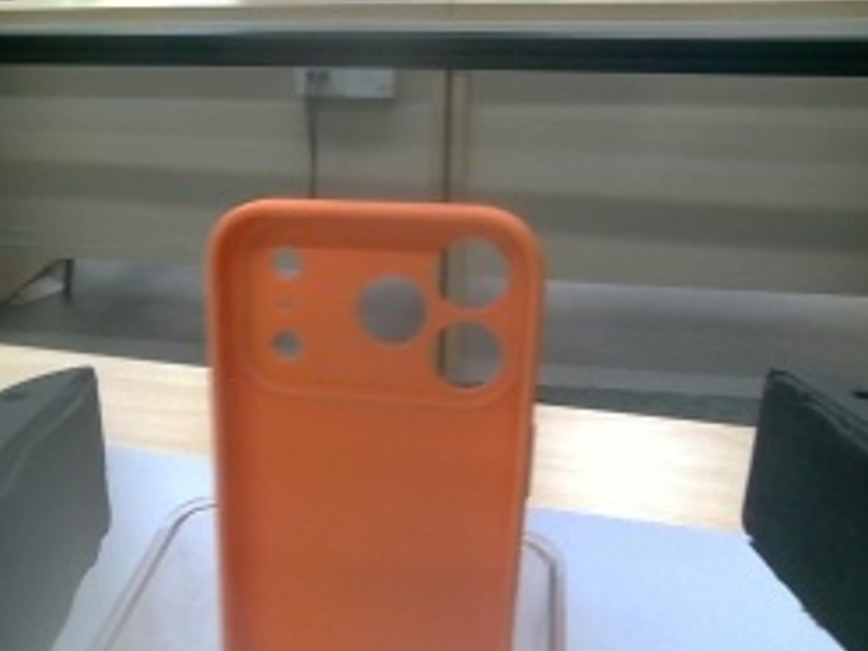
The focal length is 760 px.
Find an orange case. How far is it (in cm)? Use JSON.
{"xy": [372, 456], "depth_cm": 18.5}
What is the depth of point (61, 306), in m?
2.012
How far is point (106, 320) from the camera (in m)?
1.941
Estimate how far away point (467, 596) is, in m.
0.190
